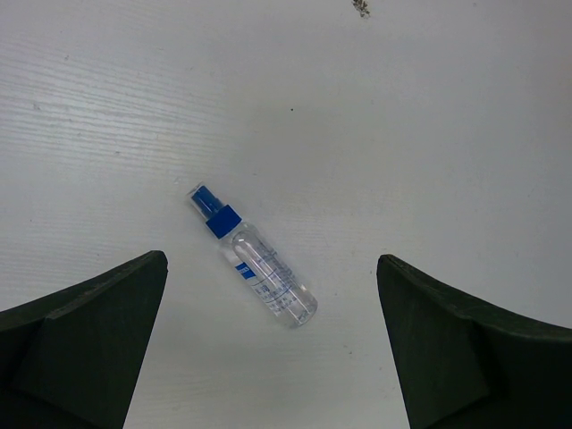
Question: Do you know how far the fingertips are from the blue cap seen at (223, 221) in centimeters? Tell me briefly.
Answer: Around 11.1 centimetres to the blue cap seen at (223, 221).

